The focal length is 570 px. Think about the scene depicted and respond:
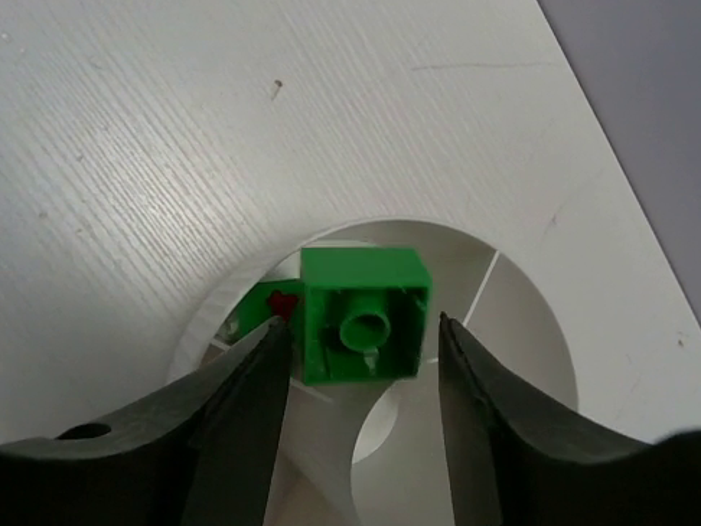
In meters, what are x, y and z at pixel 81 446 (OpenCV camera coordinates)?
(-0.032, 0.022, 0.068)

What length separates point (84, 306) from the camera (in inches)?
9.36

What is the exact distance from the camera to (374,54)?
0.29 meters

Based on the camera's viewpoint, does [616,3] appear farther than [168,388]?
Yes

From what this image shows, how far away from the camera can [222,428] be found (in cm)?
9.2

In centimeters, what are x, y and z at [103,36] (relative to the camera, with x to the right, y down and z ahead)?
(-10.3, -9.5, 24.3)

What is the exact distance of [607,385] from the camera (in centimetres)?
33.9

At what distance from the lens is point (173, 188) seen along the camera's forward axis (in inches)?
9.90

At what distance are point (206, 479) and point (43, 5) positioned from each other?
0.748ft

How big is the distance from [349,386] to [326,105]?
0.16 meters

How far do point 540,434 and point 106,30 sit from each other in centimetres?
24.4

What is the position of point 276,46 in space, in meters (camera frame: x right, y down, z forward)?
(-0.035, -0.102, 0.269)

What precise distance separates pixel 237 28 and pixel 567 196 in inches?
8.09

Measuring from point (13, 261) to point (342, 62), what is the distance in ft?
0.56

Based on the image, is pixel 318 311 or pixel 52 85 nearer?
pixel 318 311

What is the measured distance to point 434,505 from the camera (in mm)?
176

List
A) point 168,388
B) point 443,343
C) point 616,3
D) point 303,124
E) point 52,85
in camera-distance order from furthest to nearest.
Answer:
point 616,3, point 303,124, point 52,85, point 443,343, point 168,388

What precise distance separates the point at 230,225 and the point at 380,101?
99mm

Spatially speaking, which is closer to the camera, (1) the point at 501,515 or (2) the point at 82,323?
(1) the point at 501,515

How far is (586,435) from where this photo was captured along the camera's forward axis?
7.2 centimetres

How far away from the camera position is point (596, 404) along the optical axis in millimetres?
335

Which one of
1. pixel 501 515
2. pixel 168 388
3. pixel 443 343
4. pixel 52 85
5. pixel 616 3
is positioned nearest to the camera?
pixel 501 515

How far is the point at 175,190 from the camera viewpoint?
0.25 meters
